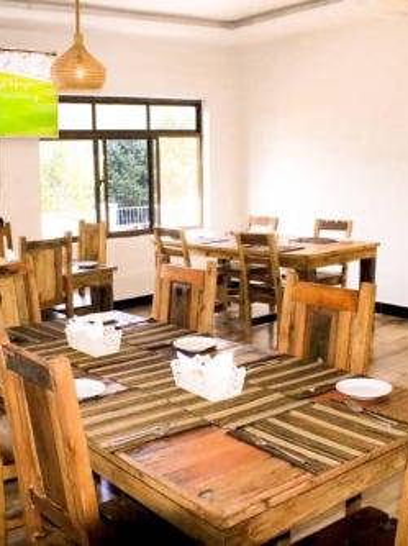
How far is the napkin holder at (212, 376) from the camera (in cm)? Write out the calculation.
Edges: (171, 374), (246, 374)
Actual span ≈ 23.1 cm
Span in the image = 246 − 171 = 75 px
Focal length ≈ 680 px
Distance from the camera = focal length × actual span ÷ span in the image = 680 × 23.1 ÷ 75 = 209.4 cm
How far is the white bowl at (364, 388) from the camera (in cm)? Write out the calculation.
Edges: (335, 388), (393, 388)
Actual span ≈ 17.7 cm
Span in the image = 393 − 335 = 58 px
Distance from the camera = focal length × actual span ÷ span in the image = 680 × 17.7 ÷ 58 = 207.5 cm
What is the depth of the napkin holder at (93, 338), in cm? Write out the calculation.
Edges: (65, 335), (122, 335)
Actual span ≈ 22.2 cm
Span in the image = 122 − 65 = 57 px
Distance from the camera = focal length × actual span ÷ span in the image = 680 × 22.2 ÷ 57 = 264.8 cm
